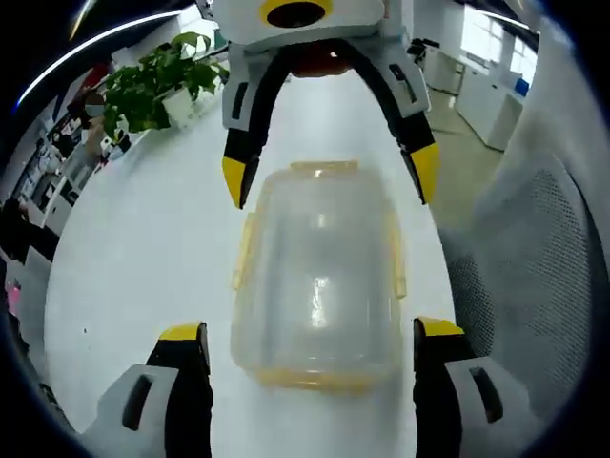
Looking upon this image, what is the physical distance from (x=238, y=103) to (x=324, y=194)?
0.552 feet

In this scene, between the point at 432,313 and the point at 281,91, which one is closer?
the point at 432,313

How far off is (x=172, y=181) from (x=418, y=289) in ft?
1.398

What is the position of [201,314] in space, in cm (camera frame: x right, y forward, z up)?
(-12.2, 19.0, -9.5)

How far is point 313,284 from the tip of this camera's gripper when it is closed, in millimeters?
76

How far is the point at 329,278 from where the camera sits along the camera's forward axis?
0.664 ft

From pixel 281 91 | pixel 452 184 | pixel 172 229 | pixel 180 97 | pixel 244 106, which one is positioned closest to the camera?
pixel 244 106

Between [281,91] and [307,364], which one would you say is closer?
[307,364]

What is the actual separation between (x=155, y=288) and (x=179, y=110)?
0.424 meters

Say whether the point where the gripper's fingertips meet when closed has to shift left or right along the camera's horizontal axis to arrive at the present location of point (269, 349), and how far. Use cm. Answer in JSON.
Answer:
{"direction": "left", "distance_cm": 3.7}

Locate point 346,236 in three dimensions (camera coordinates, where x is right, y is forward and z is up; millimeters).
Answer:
(41, 225, -7)

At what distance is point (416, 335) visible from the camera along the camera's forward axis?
88 millimetres

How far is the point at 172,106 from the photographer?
340 millimetres

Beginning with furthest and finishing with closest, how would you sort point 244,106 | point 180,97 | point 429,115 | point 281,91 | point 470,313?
point 429,115 → point 281,91 → point 180,97 → point 470,313 → point 244,106

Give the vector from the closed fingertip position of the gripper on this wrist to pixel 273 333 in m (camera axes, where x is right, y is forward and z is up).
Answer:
(-0.034, 0.053, -0.051)

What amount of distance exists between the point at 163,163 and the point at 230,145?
0.372 metres

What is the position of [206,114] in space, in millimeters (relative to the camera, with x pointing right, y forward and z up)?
(-295, 452, 327)

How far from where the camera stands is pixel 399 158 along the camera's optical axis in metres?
0.285

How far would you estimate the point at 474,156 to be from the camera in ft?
4.657

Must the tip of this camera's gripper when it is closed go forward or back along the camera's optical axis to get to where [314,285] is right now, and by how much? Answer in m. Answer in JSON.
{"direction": "forward", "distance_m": 0.075}

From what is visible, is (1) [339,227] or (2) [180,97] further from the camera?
(2) [180,97]

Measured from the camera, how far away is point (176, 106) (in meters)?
0.347

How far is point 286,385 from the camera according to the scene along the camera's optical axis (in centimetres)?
14.9

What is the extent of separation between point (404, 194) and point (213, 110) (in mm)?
549

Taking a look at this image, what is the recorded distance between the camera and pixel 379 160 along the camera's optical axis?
284 millimetres

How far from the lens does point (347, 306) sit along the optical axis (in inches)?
7.31

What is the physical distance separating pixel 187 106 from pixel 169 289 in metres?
0.444
